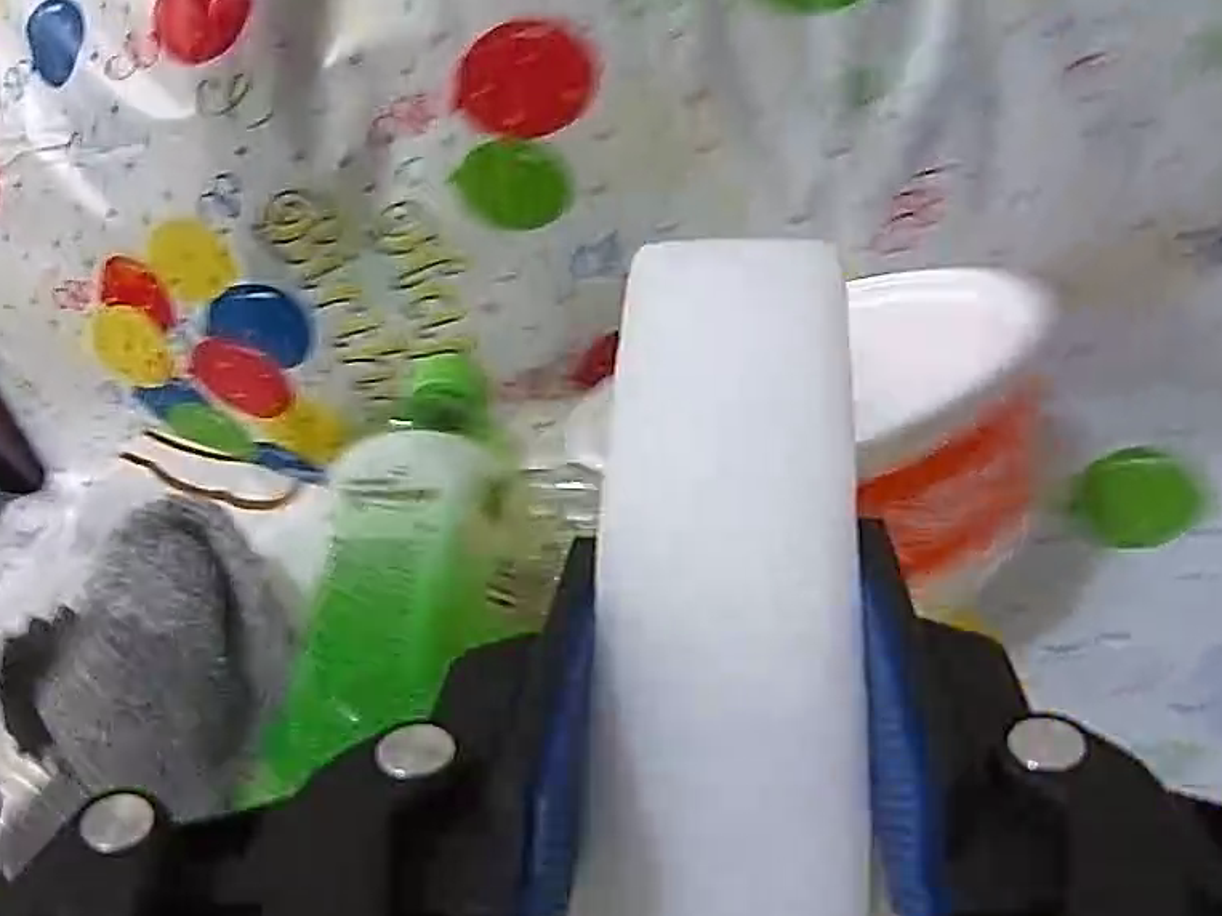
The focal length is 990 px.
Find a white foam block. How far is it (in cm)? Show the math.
Position in the image: (731, 626)
Edge pixels: (596, 630), (862, 643)
Size in the image = sqrt((862 - 596)**2 + (643 - 630)**2) = 266 px
Real size ~ 2.8 cm
Distance from the camera = focal length * real size / size in the image = 990 * 2.8 / 266 = 10.4 cm
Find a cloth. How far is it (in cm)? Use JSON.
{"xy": [146, 658], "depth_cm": 23.5}
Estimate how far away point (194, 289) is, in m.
0.367
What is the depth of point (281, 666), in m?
0.260
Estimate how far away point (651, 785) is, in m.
0.092
